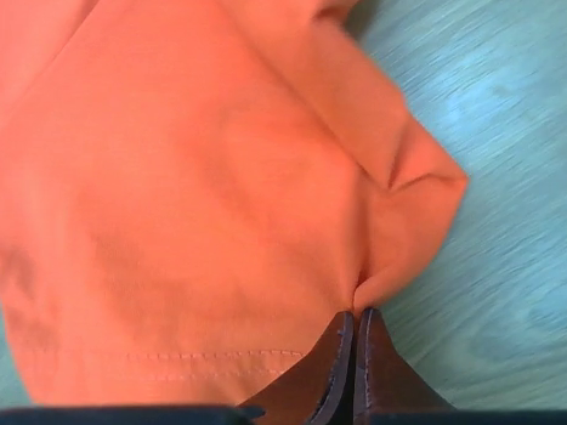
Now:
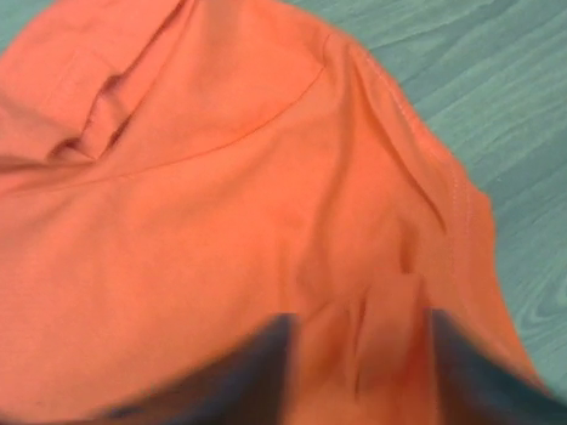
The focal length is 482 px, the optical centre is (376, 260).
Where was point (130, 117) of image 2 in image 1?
out of view
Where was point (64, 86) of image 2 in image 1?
out of view
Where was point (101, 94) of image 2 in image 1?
out of view
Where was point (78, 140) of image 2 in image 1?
out of view
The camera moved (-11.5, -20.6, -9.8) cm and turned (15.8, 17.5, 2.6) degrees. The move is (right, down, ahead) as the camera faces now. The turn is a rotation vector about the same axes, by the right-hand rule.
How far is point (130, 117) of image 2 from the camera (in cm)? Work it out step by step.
In image 1: out of view, so can't triangulate
Estimated depth ≈ 23.6 cm
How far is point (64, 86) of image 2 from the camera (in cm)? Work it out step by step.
In image 1: out of view, so can't triangulate
Estimated depth ≈ 23.0 cm
